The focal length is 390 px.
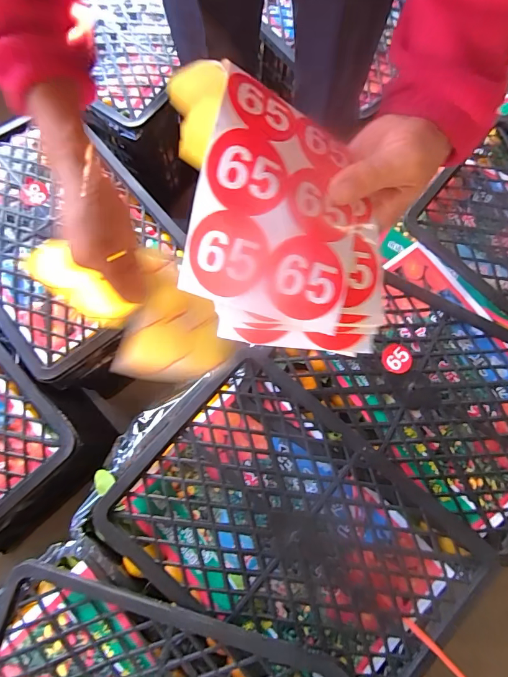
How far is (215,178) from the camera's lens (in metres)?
0.24

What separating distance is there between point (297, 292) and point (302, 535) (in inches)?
18.46

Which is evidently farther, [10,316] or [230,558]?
[10,316]

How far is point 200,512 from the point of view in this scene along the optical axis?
0.61m

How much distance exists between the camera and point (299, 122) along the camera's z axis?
10.43 inches

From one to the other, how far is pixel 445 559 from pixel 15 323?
0.81 metres

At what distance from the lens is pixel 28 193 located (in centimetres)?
74.8

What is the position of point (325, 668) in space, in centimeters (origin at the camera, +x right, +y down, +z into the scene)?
(10.1, 46.3, 54.5)

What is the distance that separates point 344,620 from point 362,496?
0.18 metres

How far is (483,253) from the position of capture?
72.0 cm

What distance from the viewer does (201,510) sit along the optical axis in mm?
613

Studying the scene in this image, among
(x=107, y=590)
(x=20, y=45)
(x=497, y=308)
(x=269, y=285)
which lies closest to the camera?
(x=269, y=285)

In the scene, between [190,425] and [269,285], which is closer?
[269,285]

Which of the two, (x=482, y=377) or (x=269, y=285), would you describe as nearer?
(x=269, y=285)

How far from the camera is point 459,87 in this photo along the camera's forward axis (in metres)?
0.27

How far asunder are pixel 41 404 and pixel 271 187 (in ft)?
1.97

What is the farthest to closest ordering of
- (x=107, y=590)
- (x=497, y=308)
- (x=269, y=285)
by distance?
(x=497, y=308) > (x=107, y=590) > (x=269, y=285)

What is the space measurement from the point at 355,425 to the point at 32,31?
595mm

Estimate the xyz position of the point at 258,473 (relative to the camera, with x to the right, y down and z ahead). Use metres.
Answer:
(0.007, 0.209, 0.601)

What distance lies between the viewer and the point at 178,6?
0.49m

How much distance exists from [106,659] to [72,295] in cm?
51.9

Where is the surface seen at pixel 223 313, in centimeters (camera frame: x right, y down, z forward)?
(-2.0, -1.7, 26.3)

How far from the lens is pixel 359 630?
0.58m
